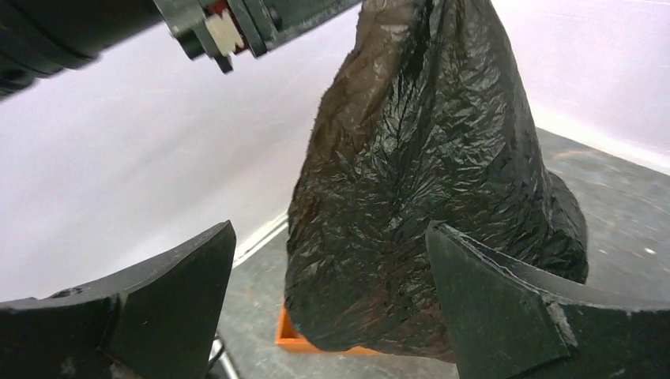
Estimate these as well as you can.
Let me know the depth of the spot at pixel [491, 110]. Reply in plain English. In camera coordinates, the spot at pixel [491, 110] has a depth of 0.156 m.
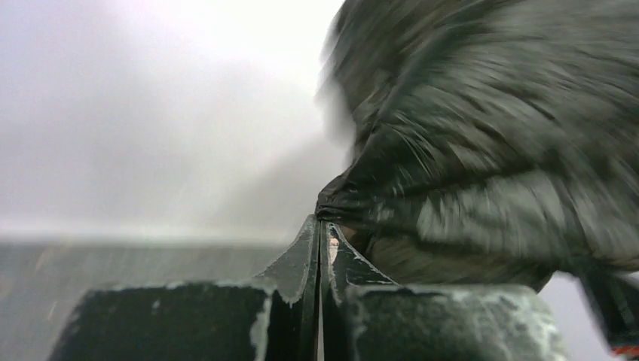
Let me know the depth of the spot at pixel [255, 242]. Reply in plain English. In camera coordinates, the spot at pixel [255, 242] has a depth of 0.873 m.
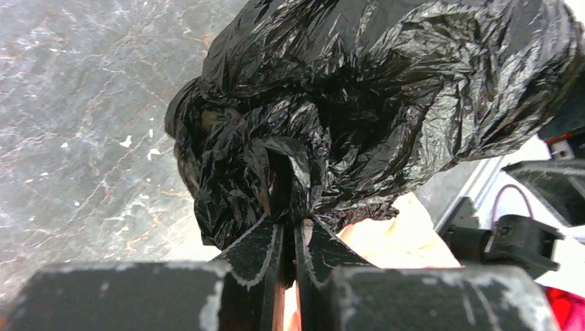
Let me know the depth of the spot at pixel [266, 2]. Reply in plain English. In camera coordinates, the spot at pixel [266, 2] has a depth of 0.140 m.
